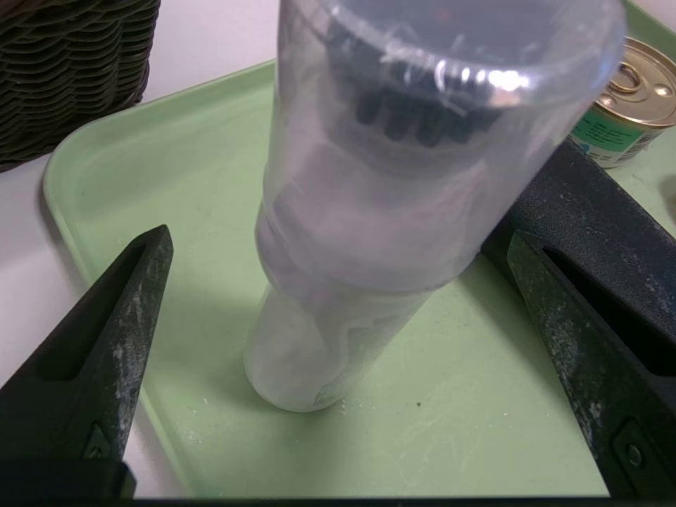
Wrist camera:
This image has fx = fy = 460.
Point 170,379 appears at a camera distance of 16.7 cm.
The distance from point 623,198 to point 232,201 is 17.2 cm.
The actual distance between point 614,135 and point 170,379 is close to 23.7 cm.
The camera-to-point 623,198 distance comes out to 20.3 cm.
